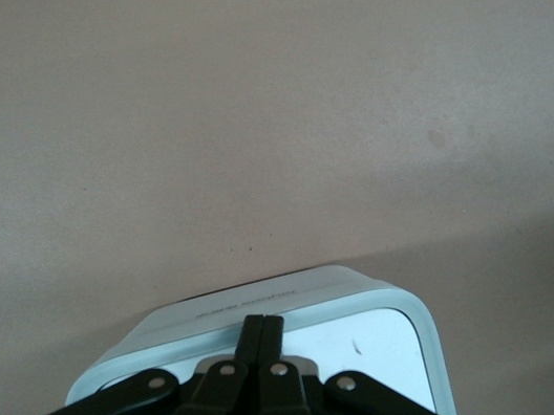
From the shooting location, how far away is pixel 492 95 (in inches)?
11.22

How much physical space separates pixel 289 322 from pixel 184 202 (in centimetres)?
13.7

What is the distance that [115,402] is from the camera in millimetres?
103

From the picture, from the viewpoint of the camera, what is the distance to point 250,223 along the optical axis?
0.272 metres

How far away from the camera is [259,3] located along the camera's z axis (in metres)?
0.273

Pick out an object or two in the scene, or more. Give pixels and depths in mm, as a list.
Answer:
- bin (296, 306): 166 mm

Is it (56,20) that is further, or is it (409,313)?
(56,20)

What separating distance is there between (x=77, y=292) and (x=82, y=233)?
0.039 metres

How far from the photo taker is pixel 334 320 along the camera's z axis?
15.7 cm

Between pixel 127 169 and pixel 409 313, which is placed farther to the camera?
pixel 127 169

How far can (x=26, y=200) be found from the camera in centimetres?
26.2

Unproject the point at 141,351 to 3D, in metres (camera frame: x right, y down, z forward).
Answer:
(-0.051, 0.054, 0.154)

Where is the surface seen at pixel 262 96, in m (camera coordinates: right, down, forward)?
(-0.009, -0.074, 0.273)

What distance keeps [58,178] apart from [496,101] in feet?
0.999

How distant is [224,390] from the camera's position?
108mm

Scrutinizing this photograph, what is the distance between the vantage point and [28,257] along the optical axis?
0.859 ft

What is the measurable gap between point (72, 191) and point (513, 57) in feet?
1.047

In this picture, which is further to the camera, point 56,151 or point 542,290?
point 542,290
